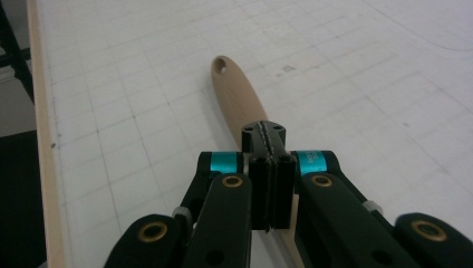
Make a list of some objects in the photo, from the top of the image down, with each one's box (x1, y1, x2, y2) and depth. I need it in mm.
- wooden spatula: [211, 56, 303, 267], 144 mm
- black chair: [0, 131, 46, 268], 191 mm

